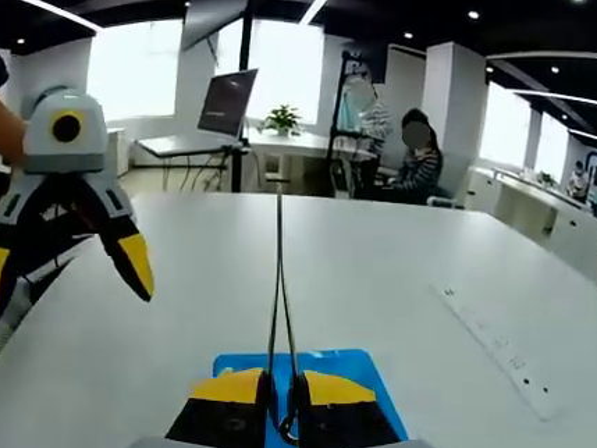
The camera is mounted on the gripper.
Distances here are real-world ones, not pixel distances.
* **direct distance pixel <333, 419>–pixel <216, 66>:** 463.8 centimetres
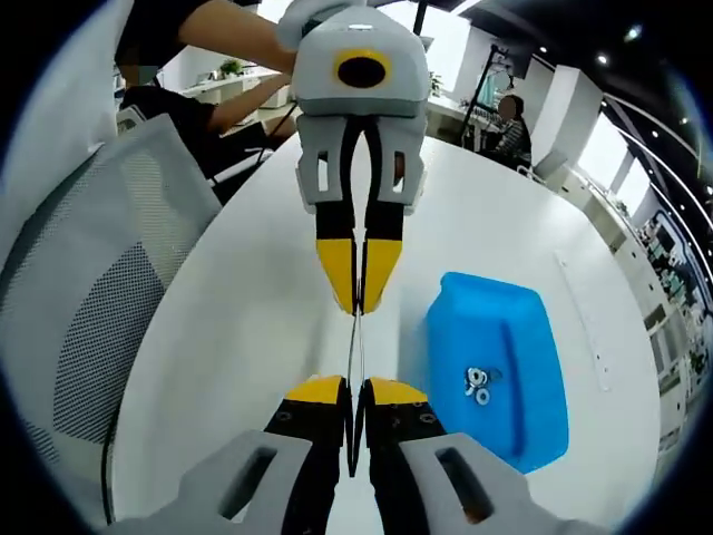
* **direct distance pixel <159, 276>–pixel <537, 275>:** 51.4 centimetres
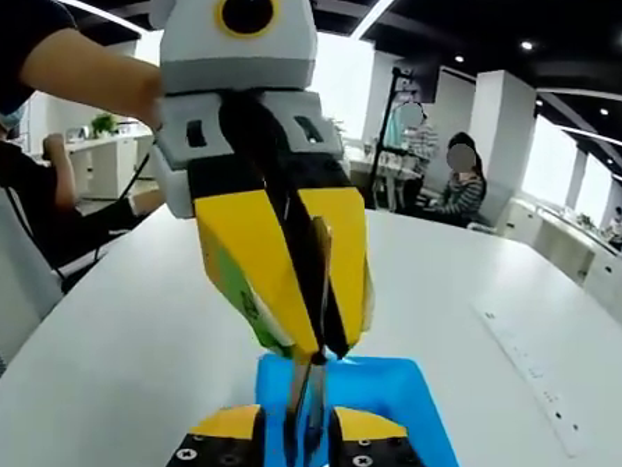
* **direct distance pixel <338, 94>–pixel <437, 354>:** 444.3 centimetres
